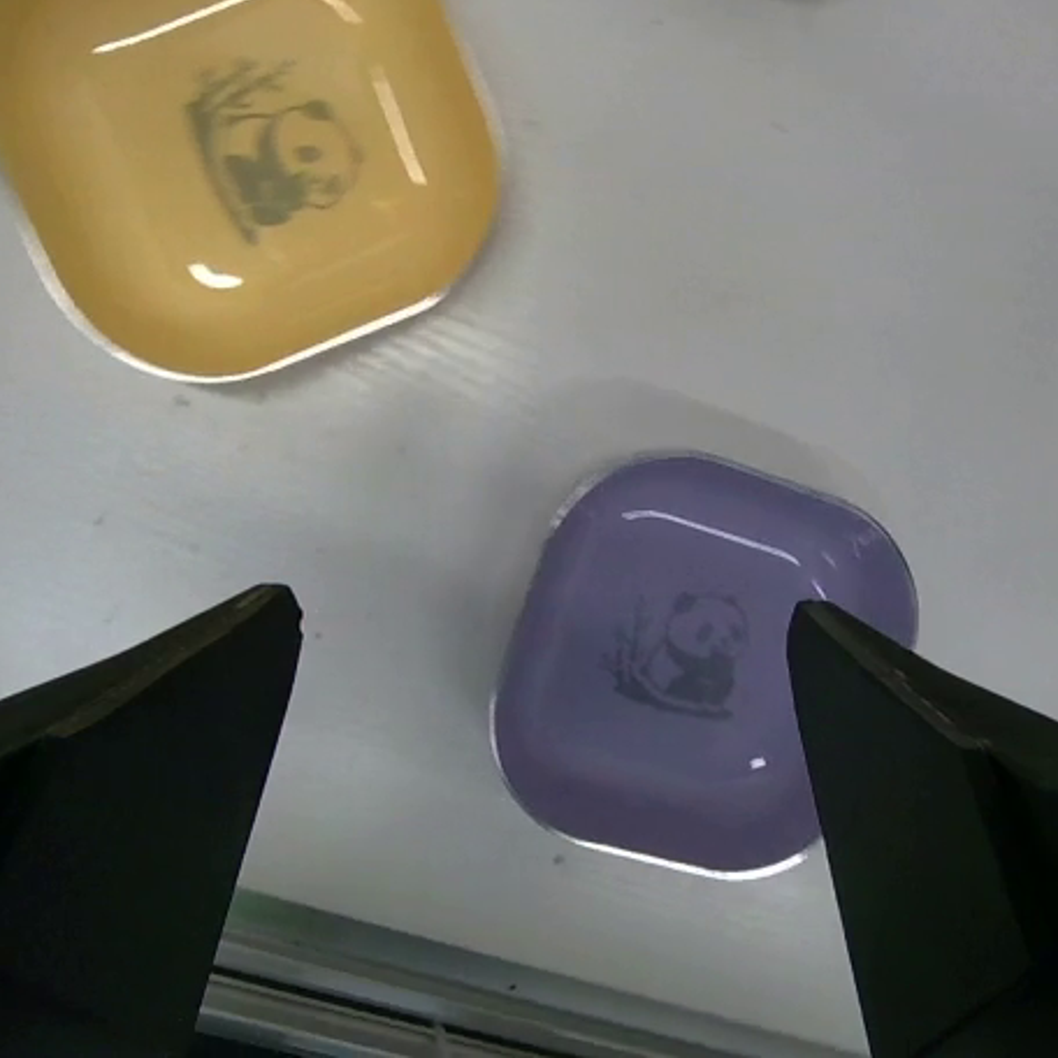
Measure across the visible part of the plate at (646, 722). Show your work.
Real size: about 14.7 cm
Opposite edges: (634, 854), (771, 480)
Apparent size = sqrt((771 - 634)^2 + (854 - 480)^2) = 398 px
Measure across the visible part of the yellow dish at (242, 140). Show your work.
Real size: about 14.6 cm
Opposite edges: (1, 162), (497, 162)
Apparent size = 497 - 1 = 496 px
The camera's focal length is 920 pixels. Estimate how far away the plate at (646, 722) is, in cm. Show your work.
Distance from the camera = focal length * real size / apparent size = 920 * 14.7 / 398 = 34.0 cm
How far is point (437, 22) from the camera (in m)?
0.282
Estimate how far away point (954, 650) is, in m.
0.374
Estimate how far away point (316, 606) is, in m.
0.326
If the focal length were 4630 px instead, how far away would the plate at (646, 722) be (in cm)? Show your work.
Distance from the camera = focal length * real size / apparent size = 4630 * 14.7 / 398 = 171.0 cm
